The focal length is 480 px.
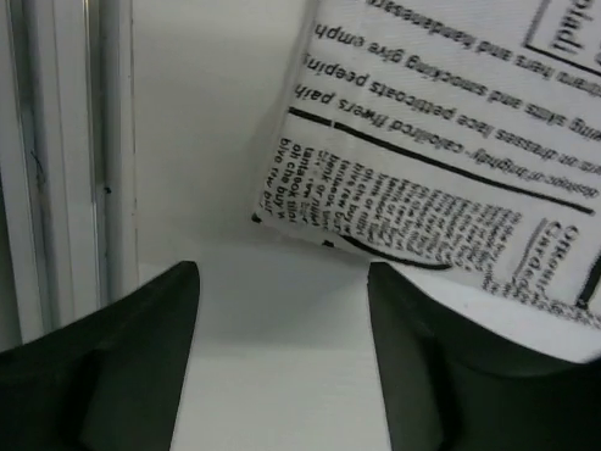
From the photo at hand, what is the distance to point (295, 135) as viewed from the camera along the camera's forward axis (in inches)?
5.52

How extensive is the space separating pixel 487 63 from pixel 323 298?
8.9 centimetres

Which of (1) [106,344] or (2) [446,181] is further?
(2) [446,181]

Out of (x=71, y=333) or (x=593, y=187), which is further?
(x=593, y=187)

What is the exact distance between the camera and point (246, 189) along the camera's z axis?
148mm

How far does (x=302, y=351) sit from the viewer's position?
0.175m

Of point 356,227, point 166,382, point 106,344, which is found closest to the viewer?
point 106,344

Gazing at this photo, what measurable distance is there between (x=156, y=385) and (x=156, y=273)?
6.2 centimetres

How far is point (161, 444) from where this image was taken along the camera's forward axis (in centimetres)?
10.9

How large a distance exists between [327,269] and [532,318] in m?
0.074

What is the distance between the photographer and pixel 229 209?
150 millimetres

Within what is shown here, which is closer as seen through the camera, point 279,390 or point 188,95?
point 188,95

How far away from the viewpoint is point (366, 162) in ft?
0.471

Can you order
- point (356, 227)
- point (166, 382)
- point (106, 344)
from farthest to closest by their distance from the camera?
point (356, 227) → point (166, 382) → point (106, 344)

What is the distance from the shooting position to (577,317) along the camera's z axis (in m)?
0.165

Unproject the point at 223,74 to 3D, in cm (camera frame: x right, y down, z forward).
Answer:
(-2.2, -4.2, 13.3)

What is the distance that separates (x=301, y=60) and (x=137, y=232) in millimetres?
77

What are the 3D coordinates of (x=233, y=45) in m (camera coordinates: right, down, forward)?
(-0.018, -0.049, 0.129)

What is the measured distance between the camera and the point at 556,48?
0.129m

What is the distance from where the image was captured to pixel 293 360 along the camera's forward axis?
0.177 metres

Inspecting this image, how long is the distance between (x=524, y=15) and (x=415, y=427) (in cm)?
10.8

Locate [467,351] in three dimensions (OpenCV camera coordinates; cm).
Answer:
(2.7, 2.0, 7.6)

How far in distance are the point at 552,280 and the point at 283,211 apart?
0.094m
